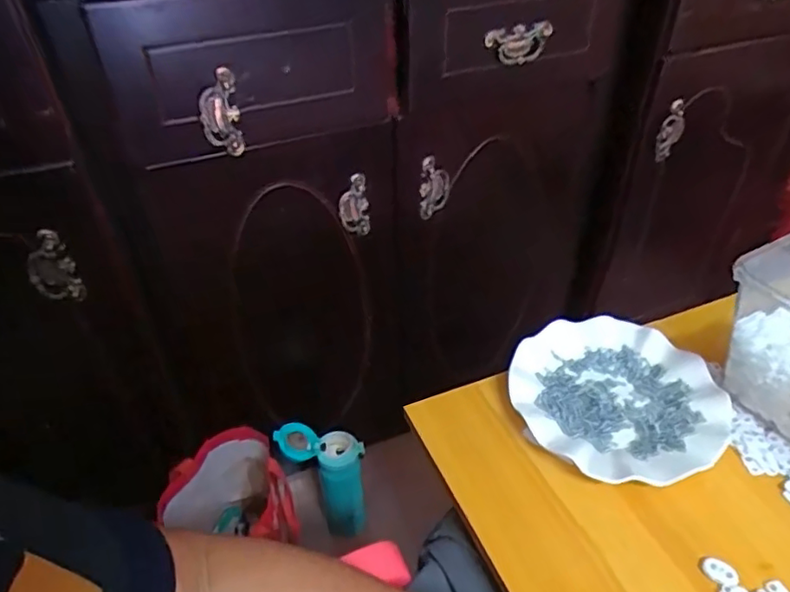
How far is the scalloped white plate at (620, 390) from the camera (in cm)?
54.1
